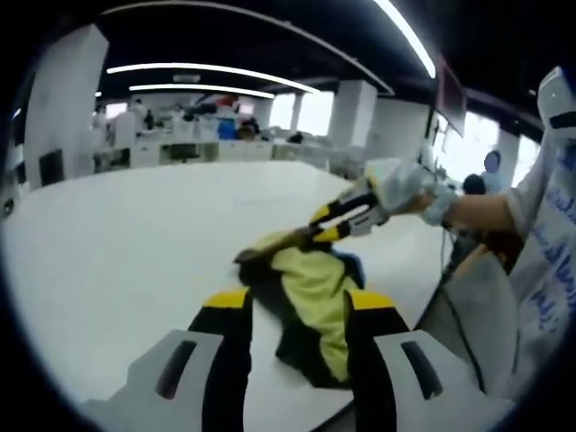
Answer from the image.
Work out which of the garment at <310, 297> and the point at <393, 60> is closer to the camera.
The garment at <310, 297>, by the look of it.

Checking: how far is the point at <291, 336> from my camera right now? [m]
The point at <291, 336> sits about 0.209 metres away.

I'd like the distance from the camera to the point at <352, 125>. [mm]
The depth is 4022 millimetres.

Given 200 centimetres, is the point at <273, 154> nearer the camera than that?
No

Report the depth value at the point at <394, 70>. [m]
2.796 metres, roughly.

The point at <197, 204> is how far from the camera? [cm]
I'd estimate 53.0 centimetres.

